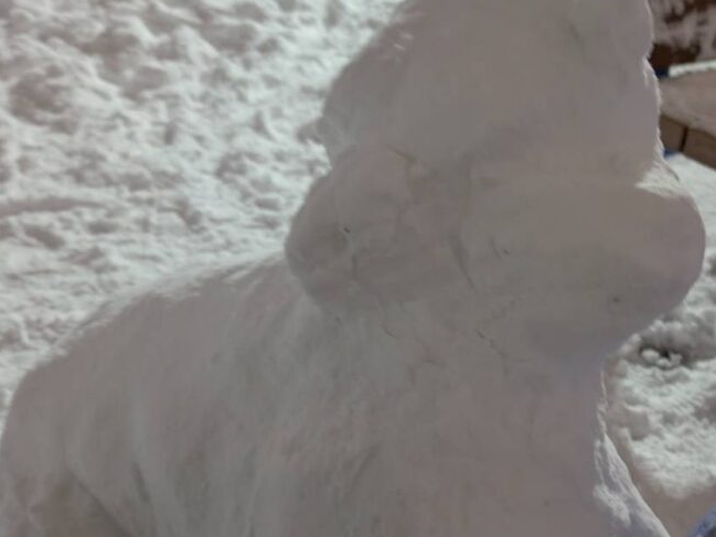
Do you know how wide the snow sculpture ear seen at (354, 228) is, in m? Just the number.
0.083
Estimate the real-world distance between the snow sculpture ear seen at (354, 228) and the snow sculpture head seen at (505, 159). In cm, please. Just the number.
11.4
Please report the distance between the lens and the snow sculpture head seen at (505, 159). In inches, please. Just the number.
43.2
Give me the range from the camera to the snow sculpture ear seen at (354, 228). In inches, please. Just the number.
43.4
